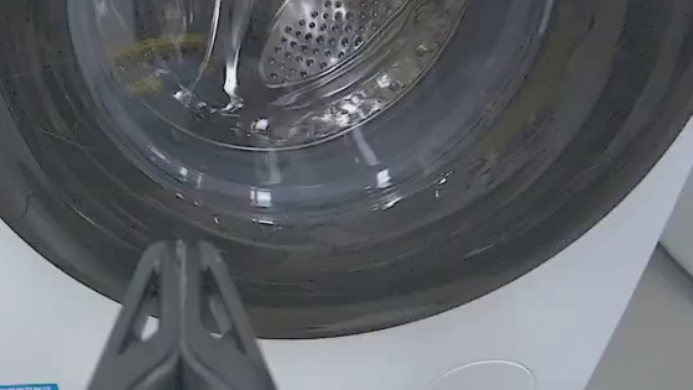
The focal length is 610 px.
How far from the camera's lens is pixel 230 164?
1.542ft

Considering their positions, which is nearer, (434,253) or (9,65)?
(9,65)

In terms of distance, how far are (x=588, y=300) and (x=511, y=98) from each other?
229 mm

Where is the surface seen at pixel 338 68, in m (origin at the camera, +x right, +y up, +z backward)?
(-0.008, 0.093, -0.465)

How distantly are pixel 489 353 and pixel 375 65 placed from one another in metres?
0.300

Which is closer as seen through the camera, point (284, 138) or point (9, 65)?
point (9, 65)

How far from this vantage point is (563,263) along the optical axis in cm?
55.5

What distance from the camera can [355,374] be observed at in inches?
23.16

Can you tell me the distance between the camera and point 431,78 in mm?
479

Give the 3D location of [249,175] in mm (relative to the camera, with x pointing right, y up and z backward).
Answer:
(-77, 16, -478)

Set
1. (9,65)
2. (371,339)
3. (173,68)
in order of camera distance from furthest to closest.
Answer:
(371,339) > (173,68) > (9,65)

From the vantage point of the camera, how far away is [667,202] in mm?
539

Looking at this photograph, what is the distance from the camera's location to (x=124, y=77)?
0.406 m

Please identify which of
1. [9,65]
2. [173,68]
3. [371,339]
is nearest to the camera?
[9,65]

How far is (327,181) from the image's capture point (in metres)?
0.491

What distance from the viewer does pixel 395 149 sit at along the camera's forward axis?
0.488m

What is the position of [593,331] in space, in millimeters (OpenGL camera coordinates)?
(220, -126, -613)

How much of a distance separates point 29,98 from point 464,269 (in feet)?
1.091

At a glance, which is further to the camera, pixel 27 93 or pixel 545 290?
pixel 545 290

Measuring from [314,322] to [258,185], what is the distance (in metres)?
0.117

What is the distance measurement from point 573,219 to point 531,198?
0.031 m

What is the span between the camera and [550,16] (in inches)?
17.11

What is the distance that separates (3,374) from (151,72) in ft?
1.075
